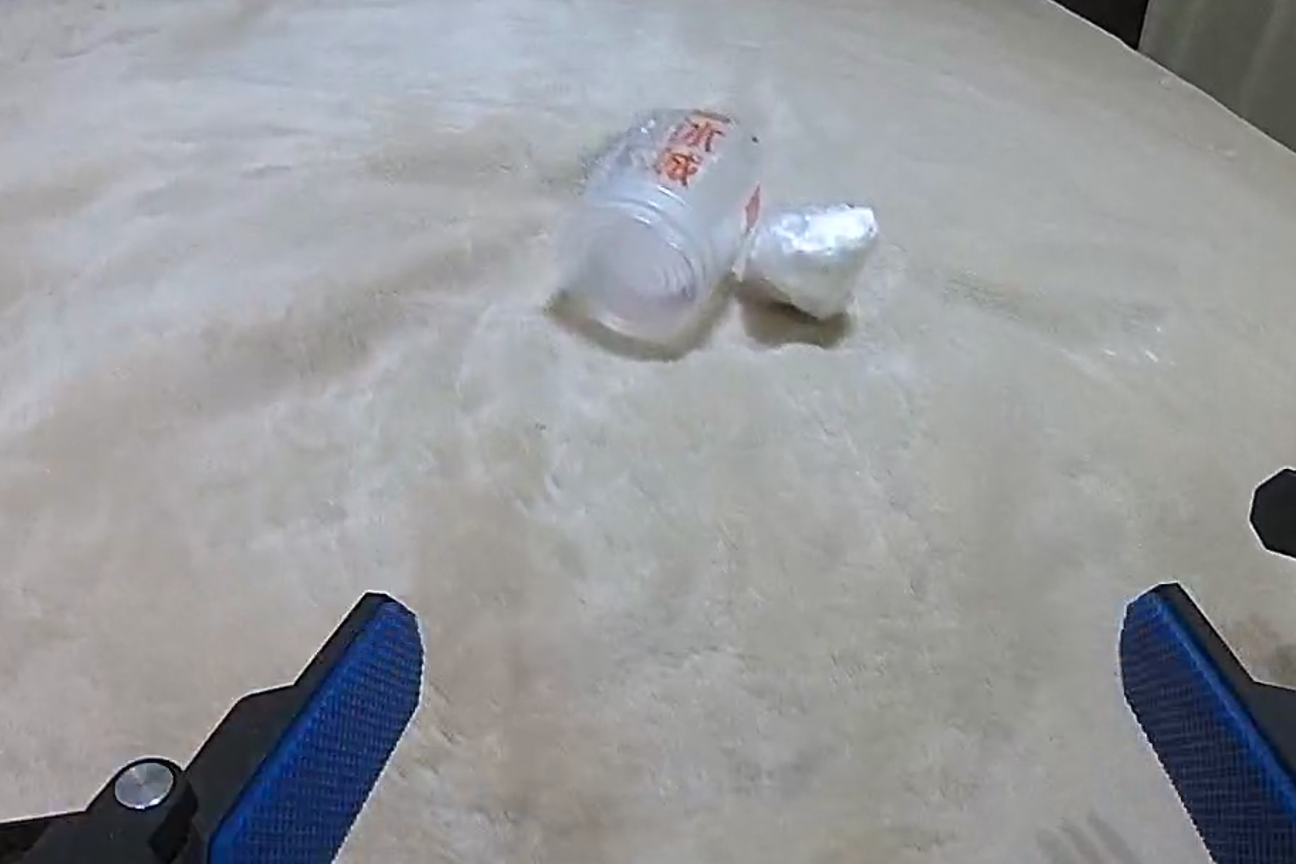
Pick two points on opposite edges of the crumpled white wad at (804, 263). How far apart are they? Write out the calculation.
Actual size ≈ 4.6 cm
Opposite edges: (786, 307), (829, 205)
Size in pixels = √((829 - 786)² + (307 - 205)²) = 111 px
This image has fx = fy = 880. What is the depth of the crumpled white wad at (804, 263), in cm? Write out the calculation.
Depth = focal length · actual size / size in pixels = 880 · 4.6 / 111 = 36.5 cm
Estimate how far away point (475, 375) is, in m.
0.294
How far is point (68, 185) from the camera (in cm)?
31.9
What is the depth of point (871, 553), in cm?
26.8
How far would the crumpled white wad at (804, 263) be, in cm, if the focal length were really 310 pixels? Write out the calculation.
Depth = focal length · actual size / size in pixels = 310 · 4.6 / 111 = 12.8 cm
